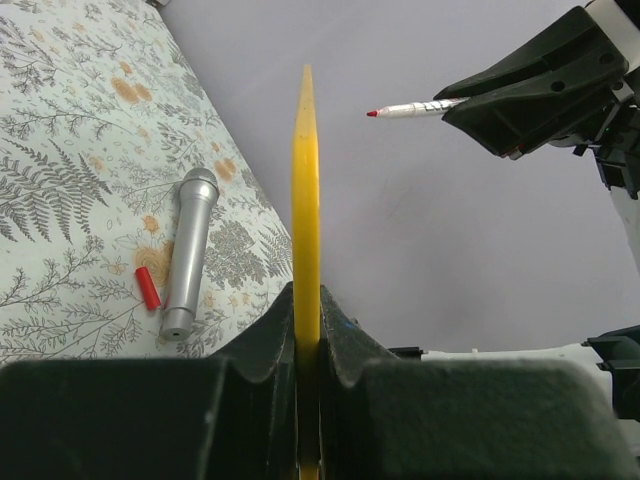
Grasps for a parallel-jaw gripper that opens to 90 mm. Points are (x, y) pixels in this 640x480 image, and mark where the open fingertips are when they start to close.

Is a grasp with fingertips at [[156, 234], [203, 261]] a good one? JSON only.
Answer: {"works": true}

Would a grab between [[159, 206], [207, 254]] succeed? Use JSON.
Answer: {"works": true}

